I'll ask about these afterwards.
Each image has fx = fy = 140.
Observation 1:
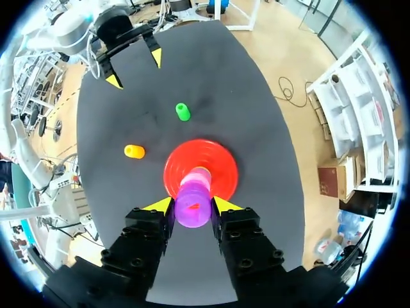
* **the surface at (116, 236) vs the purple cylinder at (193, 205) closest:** the purple cylinder at (193, 205)
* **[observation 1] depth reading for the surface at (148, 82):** 14 inches
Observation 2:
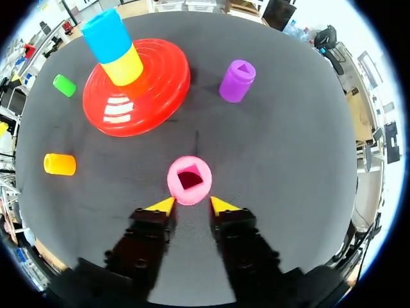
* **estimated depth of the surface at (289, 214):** 6 inches
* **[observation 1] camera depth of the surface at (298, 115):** 41 inches
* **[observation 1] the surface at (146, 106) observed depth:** 14 inches
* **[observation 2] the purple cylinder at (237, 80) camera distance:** 5 inches
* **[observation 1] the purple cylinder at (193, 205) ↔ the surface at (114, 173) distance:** 13 inches
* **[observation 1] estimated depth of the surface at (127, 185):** 13 inches
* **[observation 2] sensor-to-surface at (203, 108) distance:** 7 inches
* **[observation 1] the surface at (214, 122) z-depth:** 13 inches
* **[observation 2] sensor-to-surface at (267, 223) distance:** 6 inches
